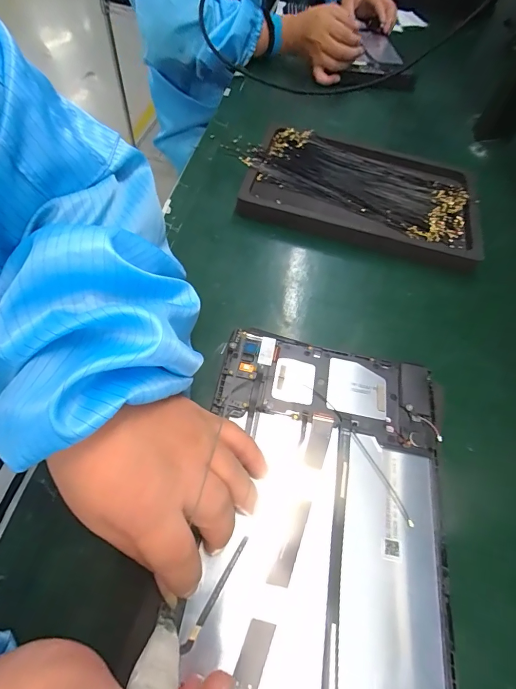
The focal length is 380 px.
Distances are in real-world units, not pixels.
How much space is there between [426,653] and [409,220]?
351 mm

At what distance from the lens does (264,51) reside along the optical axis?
1.937ft

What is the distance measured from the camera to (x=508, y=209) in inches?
18.14

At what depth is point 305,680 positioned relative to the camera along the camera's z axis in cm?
18.8

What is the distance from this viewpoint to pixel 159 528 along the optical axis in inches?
6.79

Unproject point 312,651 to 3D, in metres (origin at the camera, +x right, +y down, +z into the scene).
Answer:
(0.027, 0.150, 0.193)

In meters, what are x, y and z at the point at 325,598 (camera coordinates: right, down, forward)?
(0.035, 0.133, 0.204)

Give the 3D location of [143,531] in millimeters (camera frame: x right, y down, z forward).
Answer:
(-51, 82, 171)

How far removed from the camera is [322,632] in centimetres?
19.7

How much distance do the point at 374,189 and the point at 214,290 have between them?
0.219 meters

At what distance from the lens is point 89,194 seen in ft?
0.722

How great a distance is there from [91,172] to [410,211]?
12.44 inches

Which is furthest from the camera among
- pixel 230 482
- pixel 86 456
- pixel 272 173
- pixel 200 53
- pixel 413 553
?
pixel 200 53

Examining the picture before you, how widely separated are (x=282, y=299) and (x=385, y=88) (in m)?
0.469

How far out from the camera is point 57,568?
0.230 m

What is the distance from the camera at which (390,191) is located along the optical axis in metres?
0.410

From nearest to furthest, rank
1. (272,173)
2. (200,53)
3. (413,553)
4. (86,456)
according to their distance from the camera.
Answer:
(86,456), (413,553), (272,173), (200,53)

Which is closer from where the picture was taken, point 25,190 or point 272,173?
point 25,190

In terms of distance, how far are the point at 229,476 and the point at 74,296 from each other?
0.124m

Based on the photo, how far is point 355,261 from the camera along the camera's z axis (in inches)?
14.48

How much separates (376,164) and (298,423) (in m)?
0.334

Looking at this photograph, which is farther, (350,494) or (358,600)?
(350,494)
